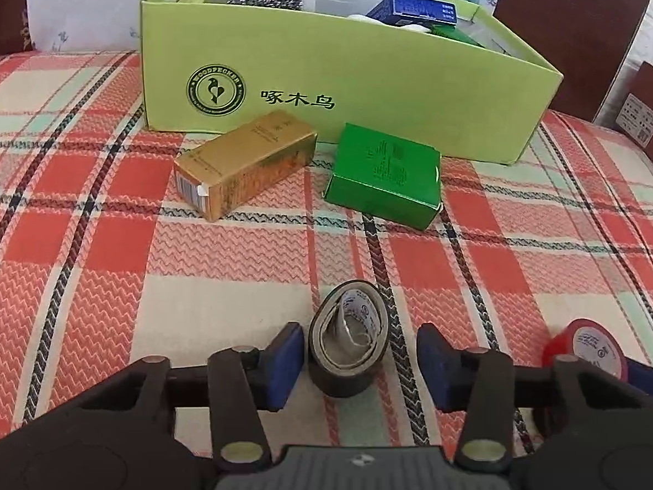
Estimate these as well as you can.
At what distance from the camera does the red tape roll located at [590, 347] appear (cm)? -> 16.4 centimeters, roughly.
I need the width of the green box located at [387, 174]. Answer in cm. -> Around 6.3 centimeters across.
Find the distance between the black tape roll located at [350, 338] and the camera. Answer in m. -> About 0.144 meters from the camera.
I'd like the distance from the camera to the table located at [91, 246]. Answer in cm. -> It's roughly 16.5 centimeters from the lens.
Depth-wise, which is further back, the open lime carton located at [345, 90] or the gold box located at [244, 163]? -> The open lime carton is further away.
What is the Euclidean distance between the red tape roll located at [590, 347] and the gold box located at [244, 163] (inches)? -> Approximately 7.5 inches.
